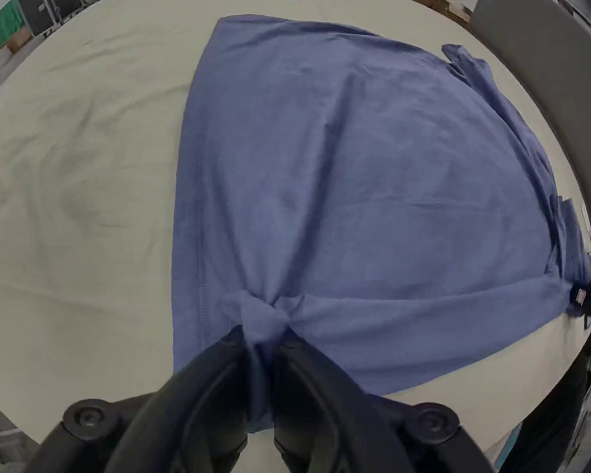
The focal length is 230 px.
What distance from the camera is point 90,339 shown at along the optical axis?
0.136 metres

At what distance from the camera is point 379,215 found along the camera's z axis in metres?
0.193

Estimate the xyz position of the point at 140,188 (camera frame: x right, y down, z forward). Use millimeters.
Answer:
(-127, -40, 160)

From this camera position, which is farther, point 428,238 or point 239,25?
point 239,25

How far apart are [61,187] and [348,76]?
0.335 meters

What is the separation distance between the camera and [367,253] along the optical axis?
0.598 feet

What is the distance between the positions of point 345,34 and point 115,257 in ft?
1.456

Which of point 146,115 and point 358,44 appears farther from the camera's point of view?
point 358,44

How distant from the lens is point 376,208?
19.4cm

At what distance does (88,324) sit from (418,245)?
0.300 meters

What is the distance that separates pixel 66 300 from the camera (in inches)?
5.19

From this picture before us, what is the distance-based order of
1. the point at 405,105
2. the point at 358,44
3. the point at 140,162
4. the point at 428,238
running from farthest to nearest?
the point at 358,44 → the point at 405,105 → the point at 428,238 → the point at 140,162

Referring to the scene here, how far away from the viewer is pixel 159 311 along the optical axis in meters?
0.151

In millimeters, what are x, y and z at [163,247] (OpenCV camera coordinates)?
(-100, 9, 156)

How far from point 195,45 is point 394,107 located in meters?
0.274

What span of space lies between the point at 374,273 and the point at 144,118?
0.258 meters

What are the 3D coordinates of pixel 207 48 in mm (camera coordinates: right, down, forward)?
(-108, -253, 225)

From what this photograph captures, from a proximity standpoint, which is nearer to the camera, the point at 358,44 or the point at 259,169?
the point at 259,169

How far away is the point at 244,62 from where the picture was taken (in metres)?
0.219

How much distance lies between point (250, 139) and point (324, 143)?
0.066 m

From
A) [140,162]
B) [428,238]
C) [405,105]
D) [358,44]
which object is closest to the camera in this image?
[140,162]

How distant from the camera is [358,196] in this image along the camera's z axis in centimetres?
19.0

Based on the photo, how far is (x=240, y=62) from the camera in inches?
8.59
